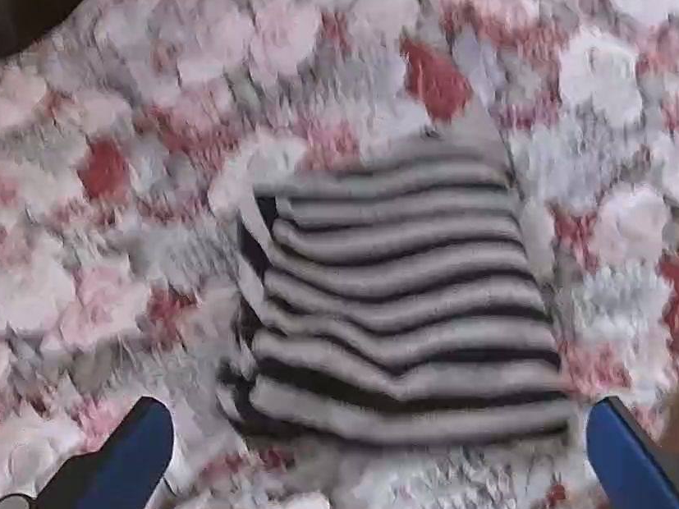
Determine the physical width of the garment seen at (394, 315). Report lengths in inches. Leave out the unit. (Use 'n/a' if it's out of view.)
7.4

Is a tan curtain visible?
no

